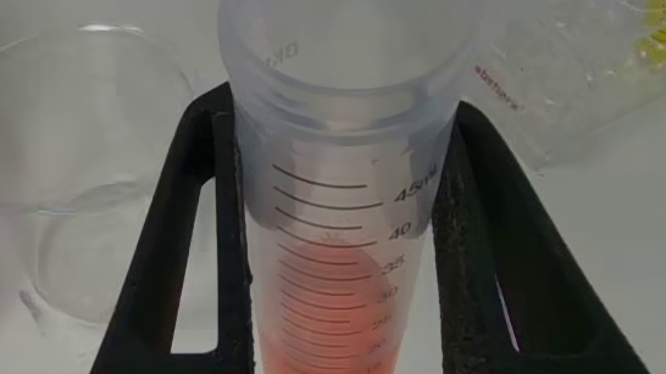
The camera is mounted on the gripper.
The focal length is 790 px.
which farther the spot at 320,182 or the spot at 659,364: The spot at 659,364
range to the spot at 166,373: 7.8 centimeters
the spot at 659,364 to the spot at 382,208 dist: 28.6 centimeters
